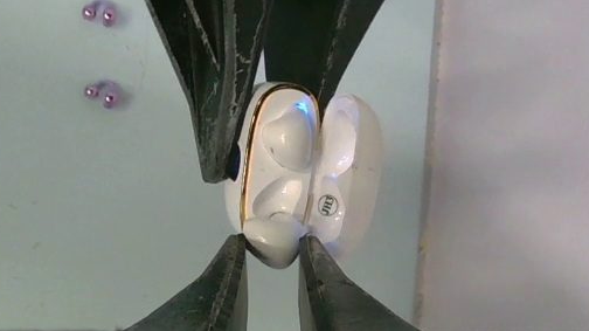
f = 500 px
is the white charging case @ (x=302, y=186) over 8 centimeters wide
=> nope
